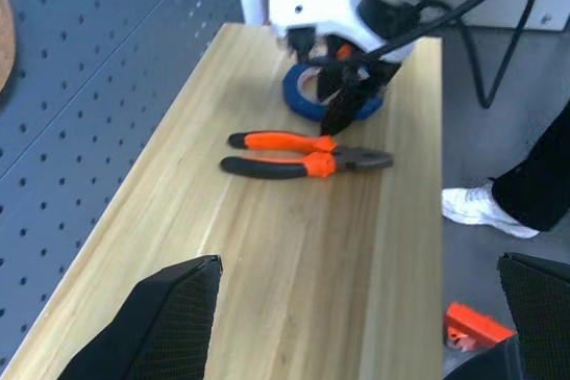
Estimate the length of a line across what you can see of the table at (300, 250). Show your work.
Real size ≈ 28.4 cm
Edges: (81, 250), (441, 250)
Size in pixels = 441 - 81 = 360 px
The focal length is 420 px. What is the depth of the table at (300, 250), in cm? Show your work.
Depth = focal length * real size / size in pixels = 420 * 28.4 / 360 = 33.1 cm
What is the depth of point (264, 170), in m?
0.359
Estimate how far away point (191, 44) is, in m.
0.450
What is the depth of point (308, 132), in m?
0.406
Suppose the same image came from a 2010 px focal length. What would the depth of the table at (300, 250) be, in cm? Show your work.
Depth = focal length * real size / size in pixels = 2010 * 28.4 / 360 = 158.6 cm
